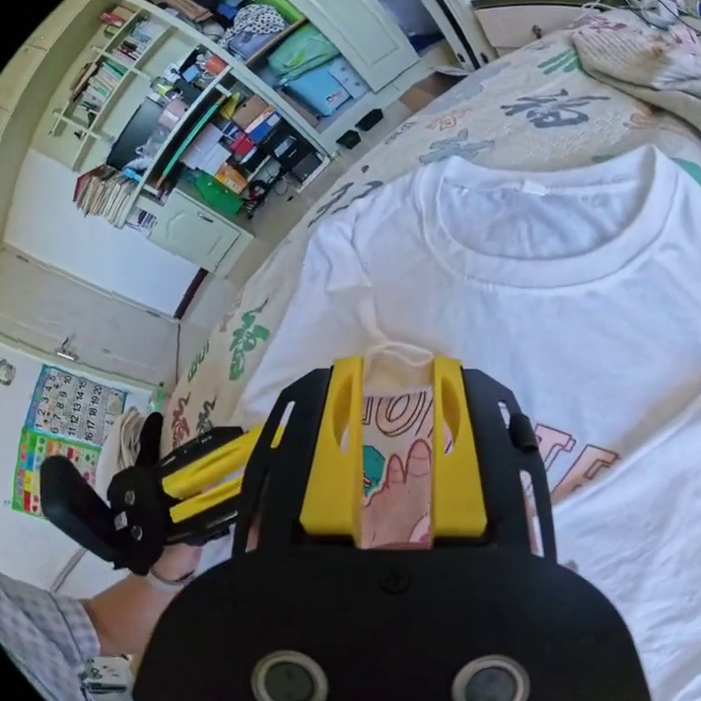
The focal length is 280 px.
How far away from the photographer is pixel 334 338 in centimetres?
22.6

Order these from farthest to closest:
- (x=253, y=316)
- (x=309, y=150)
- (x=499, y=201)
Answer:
(x=309, y=150), (x=253, y=316), (x=499, y=201)

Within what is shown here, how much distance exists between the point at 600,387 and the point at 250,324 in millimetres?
355

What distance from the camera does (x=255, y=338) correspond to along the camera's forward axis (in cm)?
32.4

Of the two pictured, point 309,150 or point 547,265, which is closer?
point 547,265

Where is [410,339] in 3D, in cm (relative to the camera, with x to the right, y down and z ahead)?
(3.8, -0.7, 17.6)

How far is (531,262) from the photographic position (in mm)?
133

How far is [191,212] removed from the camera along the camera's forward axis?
139.2 cm

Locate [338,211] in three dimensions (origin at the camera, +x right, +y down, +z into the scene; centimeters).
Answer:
(-1.7, -15.9, 30.1)

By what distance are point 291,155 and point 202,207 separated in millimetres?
582

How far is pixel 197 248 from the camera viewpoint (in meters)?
1.555

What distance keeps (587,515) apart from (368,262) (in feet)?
0.767

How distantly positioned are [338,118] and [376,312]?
163.4 centimetres

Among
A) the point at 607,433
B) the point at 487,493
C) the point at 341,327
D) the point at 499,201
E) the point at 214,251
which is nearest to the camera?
the point at 487,493

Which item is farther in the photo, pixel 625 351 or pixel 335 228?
pixel 335 228

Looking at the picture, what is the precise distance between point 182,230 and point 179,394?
56.46 inches

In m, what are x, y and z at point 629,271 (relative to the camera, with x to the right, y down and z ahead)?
(0.139, -0.044, 0.092)

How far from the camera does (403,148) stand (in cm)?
27.4

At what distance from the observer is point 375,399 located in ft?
0.585

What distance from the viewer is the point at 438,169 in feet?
0.659

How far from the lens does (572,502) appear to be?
0.089m

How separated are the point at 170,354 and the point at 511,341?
252.5cm
